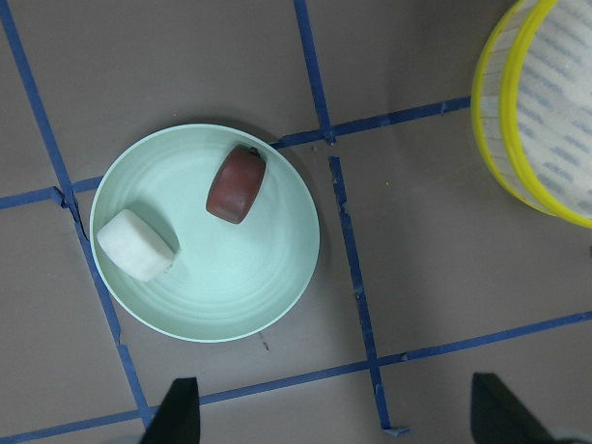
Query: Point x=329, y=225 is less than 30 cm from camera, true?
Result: No
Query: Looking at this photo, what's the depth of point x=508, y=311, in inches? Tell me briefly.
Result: From the lens, point x=508, y=311 is about 17.8 in away.
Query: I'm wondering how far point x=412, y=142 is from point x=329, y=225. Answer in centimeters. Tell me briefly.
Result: In the real scene, point x=329, y=225 and point x=412, y=142 are separated by 10.7 cm, point to point.
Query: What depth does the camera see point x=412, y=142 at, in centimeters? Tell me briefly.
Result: Point x=412, y=142 has a depth from the camera of 40.6 cm.
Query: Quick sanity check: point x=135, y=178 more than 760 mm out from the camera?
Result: No
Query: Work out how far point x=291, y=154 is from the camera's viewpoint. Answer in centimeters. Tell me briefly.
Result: Point x=291, y=154 lies at roughly 40.4 cm from the camera.
